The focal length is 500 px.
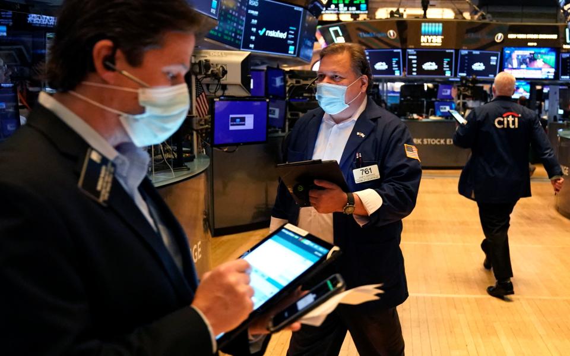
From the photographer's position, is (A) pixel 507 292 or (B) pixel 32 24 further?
(A) pixel 507 292

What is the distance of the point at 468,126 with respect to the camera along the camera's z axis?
4.40m

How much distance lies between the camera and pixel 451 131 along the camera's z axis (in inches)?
420

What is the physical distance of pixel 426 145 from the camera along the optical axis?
423 inches

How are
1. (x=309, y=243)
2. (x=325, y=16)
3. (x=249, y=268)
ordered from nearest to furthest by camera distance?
(x=249, y=268) < (x=309, y=243) < (x=325, y=16)

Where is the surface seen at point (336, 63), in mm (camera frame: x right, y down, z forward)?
(239, -533, 2330)

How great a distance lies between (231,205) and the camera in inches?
236

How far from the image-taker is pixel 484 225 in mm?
4352

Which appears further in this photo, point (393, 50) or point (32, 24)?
point (393, 50)

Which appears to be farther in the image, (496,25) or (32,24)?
(496,25)

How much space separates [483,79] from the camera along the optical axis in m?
10.9

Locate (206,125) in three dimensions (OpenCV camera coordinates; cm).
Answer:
(-76, -51, 485)

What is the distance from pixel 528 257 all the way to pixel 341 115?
12.3ft

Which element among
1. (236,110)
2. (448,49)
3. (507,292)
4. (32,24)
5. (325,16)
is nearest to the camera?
(32,24)

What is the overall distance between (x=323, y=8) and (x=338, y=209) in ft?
21.9

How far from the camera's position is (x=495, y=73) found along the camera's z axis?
10.9 m

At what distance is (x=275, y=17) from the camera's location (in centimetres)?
661

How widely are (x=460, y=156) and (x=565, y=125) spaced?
204 centimetres

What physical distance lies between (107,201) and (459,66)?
1090 centimetres

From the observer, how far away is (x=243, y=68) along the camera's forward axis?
16.1ft

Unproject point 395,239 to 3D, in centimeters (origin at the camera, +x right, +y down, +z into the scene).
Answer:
(48, 27, 220)

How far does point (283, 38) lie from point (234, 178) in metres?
2.21

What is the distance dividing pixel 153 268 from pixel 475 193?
13.0 ft
